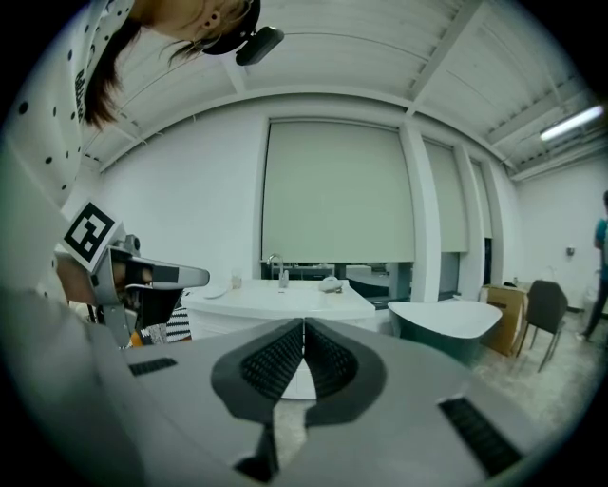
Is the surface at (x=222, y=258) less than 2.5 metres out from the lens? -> yes
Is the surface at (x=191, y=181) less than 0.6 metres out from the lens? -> no
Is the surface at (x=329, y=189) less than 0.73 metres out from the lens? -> no
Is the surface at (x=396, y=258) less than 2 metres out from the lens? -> yes
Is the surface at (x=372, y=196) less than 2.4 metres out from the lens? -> yes
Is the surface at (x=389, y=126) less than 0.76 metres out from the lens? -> no
